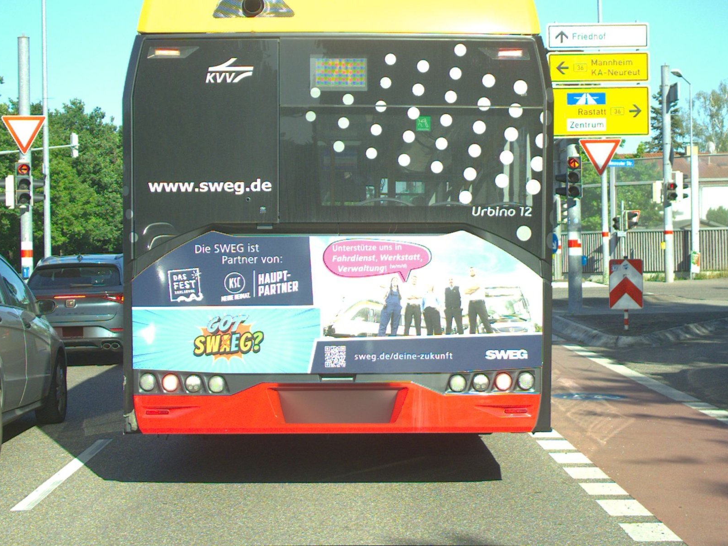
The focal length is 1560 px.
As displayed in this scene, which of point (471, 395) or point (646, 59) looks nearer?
point (471, 395)

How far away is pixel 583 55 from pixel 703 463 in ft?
67.5

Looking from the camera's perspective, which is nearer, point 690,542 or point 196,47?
point 690,542

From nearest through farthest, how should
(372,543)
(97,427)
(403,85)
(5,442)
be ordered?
(372,543), (403,85), (5,442), (97,427)

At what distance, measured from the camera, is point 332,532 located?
838 centimetres

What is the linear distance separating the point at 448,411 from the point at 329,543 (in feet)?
4.49

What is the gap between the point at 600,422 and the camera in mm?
13464

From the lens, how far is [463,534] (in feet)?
27.7

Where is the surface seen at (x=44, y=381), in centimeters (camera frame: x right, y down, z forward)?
(-247, 84, 1205)

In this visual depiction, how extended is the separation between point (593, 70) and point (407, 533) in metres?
23.3

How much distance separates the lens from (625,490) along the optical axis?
9722 millimetres

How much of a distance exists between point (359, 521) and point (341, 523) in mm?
194

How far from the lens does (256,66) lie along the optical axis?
29.5ft

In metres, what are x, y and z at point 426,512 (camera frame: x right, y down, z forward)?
(0.35, 1.35, 8.84)

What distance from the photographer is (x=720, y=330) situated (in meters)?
25.4

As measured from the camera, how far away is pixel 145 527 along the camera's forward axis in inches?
333

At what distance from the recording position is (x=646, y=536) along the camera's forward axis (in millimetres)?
8142

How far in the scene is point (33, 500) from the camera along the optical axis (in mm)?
9407

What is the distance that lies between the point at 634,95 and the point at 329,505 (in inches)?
888

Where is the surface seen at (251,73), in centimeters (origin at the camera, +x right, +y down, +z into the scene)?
(-65, -115, 905)

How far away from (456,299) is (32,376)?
13.8 ft

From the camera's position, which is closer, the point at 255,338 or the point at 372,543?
the point at 372,543

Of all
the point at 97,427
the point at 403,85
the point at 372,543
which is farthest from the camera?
the point at 97,427
